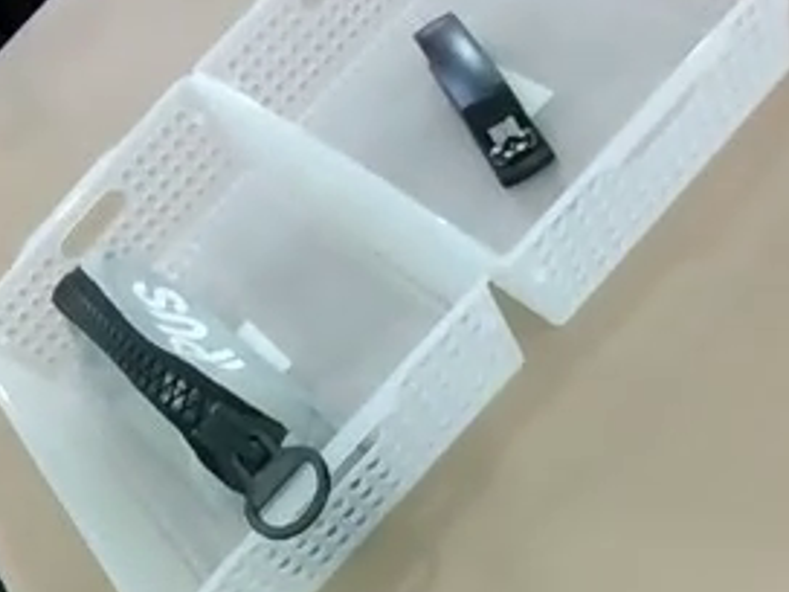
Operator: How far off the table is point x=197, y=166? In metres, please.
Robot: 0.030
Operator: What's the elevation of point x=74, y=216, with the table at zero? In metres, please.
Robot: 0.069
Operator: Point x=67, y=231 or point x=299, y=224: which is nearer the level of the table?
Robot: point x=299, y=224
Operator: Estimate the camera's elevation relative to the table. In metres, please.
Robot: 0.406
